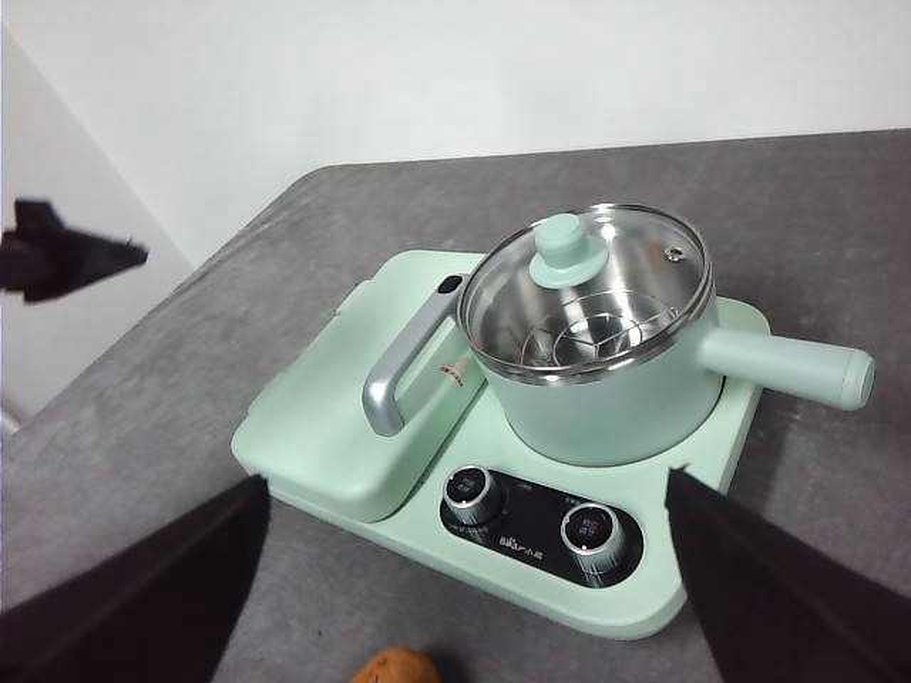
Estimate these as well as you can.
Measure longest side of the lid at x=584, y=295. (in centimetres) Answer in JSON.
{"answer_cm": 14.9}
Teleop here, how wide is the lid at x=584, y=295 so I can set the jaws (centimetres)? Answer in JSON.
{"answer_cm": 9.8}
